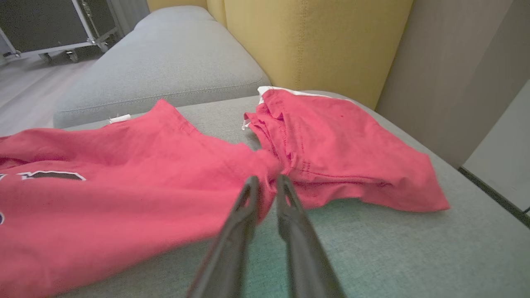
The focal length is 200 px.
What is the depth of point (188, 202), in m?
0.14
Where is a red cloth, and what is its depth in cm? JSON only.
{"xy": [346, 160], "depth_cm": 17.3}
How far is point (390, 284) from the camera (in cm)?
13.9
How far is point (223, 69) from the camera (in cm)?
55.1
